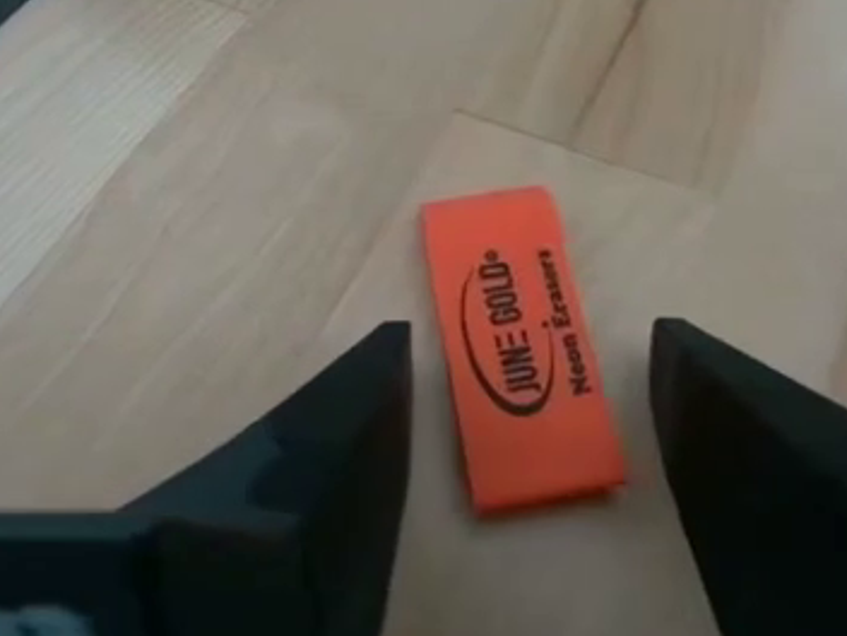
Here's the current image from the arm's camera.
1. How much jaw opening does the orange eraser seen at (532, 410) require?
2.0 cm
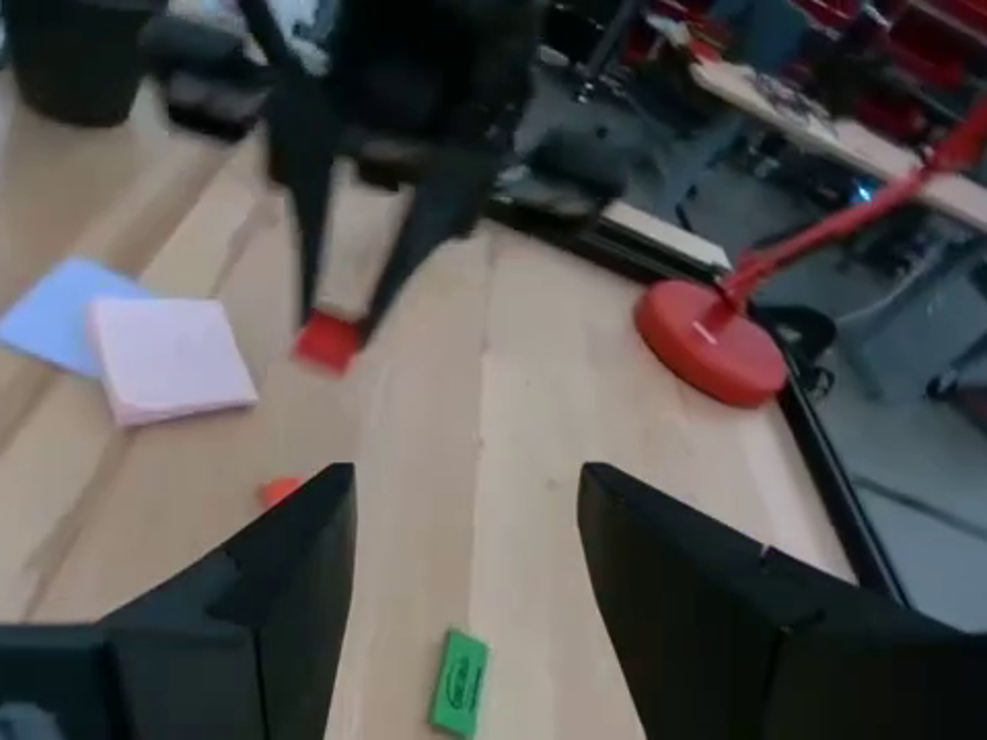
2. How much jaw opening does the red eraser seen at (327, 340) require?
1.9 cm
